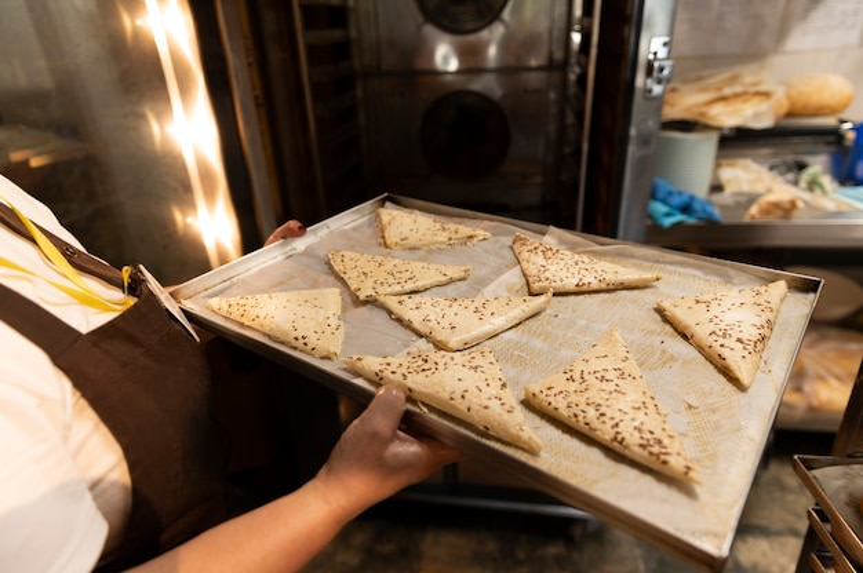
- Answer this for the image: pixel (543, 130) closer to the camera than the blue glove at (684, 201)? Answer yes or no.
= no
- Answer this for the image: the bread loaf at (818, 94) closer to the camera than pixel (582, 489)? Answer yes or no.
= no
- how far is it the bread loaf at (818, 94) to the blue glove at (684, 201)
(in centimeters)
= 47.4
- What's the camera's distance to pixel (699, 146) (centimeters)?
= 167.1
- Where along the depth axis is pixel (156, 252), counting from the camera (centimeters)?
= 151.5
